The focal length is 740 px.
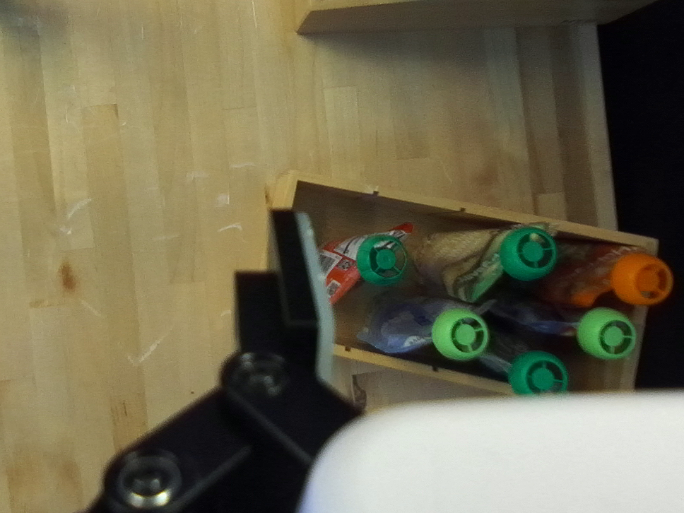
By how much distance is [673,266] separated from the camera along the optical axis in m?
0.842

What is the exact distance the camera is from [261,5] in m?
0.596

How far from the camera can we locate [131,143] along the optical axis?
572mm

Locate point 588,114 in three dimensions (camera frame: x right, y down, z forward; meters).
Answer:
(0.204, -0.121, 0.668)

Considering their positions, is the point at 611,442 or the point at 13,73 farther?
the point at 13,73

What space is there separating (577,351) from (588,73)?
235 millimetres

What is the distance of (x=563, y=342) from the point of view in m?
0.632

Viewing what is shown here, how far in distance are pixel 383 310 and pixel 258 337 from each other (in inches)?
18.55

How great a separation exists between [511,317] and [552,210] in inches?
4.85

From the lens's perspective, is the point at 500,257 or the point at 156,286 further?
the point at 156,286

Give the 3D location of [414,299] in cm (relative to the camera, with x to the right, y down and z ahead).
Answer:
(5.4, 3.2, 59.3)

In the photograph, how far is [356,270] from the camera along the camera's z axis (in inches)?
23.98

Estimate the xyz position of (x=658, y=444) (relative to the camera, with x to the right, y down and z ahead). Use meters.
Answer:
(0.035, 0.021, 0.091)

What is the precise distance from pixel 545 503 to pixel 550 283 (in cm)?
48.6

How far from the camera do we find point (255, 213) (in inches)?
23.59

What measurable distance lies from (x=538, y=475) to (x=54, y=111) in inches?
21.62

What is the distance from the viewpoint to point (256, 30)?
0.595 meters

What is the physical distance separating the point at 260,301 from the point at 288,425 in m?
0.042

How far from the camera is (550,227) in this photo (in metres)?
0.546

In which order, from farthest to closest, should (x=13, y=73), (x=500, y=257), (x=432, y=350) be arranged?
(x=432, y=350)
(x=13, y=73)
(x=500, y=257)

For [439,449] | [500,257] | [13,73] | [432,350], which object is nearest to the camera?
[439,449]

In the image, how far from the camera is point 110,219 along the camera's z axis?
569 mm

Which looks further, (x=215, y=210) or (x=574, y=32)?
(x=574, y=32)
